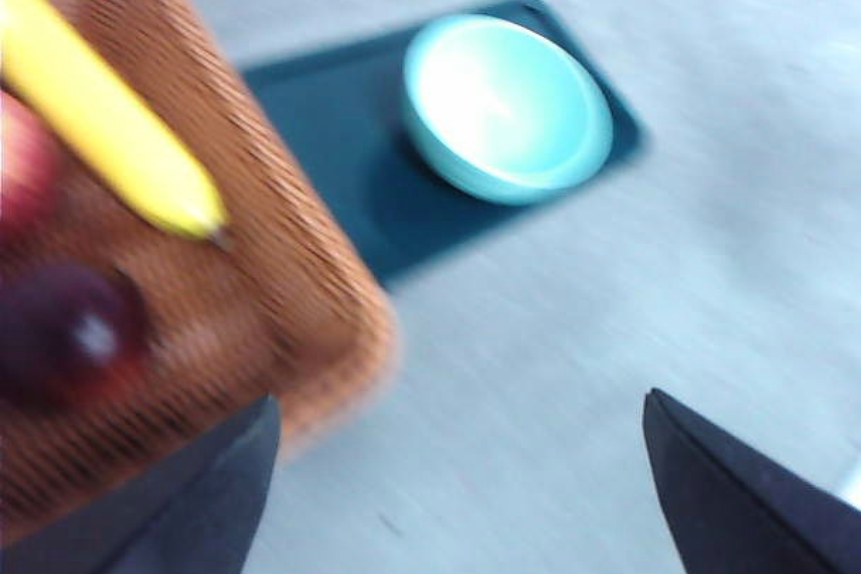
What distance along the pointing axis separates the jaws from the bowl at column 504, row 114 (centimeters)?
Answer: approximately 33.6 centimeters
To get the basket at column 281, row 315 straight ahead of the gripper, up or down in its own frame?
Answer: down
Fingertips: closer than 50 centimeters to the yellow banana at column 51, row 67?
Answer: yes
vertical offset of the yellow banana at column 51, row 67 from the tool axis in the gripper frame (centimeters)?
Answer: up: 4.9 centimeters
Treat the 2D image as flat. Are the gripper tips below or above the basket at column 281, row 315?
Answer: below
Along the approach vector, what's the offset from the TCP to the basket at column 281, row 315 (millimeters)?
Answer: approximately 180 millimeters
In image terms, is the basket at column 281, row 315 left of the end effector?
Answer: yes
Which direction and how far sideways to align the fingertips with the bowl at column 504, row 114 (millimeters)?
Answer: right: 27 millimeters
